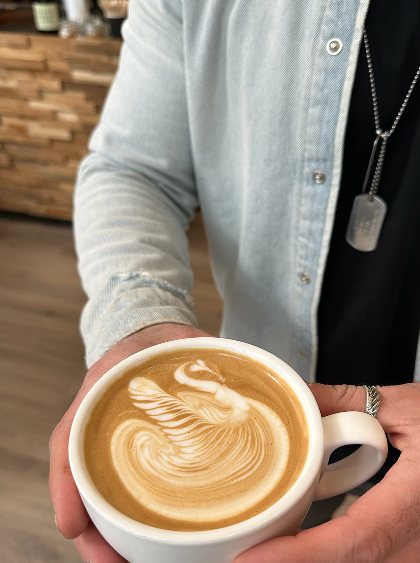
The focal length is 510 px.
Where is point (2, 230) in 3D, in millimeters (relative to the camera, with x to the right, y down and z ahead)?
(-1198, -295, 3027)

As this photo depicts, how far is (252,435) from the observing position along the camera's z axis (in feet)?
1.72

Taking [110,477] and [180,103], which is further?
[180,103]

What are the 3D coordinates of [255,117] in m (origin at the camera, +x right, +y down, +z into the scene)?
(0.07, -0.25, 0.78)

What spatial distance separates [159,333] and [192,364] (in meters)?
0.08

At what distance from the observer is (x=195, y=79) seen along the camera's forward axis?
80cm

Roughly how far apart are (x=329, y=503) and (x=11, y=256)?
2300 mm

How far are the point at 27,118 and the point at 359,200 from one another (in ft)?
7.68

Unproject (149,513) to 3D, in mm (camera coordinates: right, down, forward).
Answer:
(-55, 212, 460)

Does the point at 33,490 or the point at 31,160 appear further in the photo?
the point at 31,160

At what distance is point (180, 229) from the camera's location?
895 millimetres

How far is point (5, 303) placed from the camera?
8.17ft

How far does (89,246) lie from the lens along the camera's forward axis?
0.79 m

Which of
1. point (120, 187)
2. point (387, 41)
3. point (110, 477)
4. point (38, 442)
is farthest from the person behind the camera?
point (38, 442)

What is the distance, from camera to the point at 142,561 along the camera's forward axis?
473 millimetres

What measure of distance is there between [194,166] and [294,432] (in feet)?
1.76

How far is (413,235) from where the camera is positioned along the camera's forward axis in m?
0.77

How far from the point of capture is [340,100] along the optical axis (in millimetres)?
714

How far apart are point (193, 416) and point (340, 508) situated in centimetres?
116

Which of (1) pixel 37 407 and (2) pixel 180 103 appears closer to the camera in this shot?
(2) pixel 180 103

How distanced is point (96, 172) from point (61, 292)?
177cm

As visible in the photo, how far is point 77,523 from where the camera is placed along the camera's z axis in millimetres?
489

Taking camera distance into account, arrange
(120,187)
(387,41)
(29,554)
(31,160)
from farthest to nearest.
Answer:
(31,160) > (29,554) > (120,187) > (387,41)
